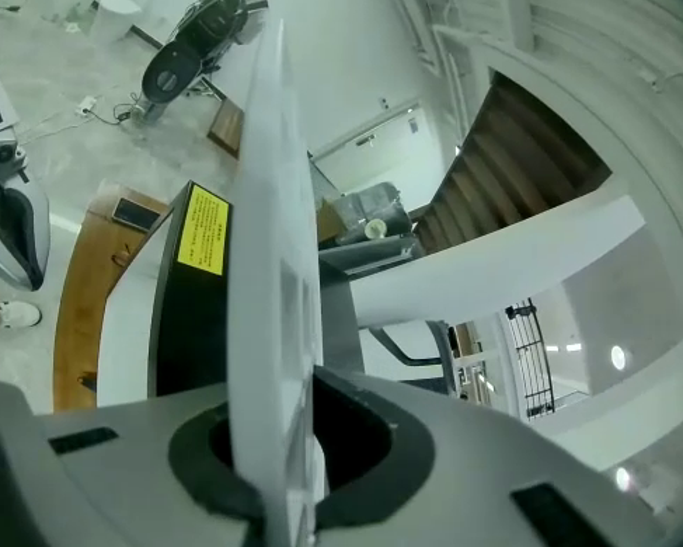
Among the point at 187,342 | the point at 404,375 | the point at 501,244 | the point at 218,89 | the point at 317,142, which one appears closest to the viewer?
the point at 187,342

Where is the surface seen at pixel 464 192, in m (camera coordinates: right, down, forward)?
(1.467, -0.917, 2.275)

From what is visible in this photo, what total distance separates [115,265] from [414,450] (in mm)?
685

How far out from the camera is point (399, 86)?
8.099 ft

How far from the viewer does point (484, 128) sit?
72.29 inches

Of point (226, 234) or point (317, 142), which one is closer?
point (226, 234)

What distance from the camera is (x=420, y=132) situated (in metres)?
3.205

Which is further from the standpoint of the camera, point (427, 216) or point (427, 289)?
point (427, 216)

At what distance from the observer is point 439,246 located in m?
2.934

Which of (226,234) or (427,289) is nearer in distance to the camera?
(226,234)

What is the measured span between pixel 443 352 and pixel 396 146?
3544mm

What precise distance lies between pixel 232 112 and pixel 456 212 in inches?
122.97

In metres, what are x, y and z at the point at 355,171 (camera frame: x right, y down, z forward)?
(0.306, -1.923, 3.804)

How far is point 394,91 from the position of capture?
8.344 ft

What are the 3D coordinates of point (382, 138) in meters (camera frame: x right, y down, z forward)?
(0.753, -2.275, 3.239)

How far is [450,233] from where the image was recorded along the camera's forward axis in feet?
8.810

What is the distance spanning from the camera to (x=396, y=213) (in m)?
2.238

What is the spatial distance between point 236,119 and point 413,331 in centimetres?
301.8

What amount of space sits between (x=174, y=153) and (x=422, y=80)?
340.8 cm

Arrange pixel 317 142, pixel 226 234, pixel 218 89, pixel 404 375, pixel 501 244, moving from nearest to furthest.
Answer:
pixel 226 234 < pixel 501 244 < pixel 404 375 < pixel 218 89 < pixel 317 142

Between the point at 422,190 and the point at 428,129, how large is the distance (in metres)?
1.410

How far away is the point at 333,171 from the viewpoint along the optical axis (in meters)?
3.723

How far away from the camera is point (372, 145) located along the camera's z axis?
333.8 cm
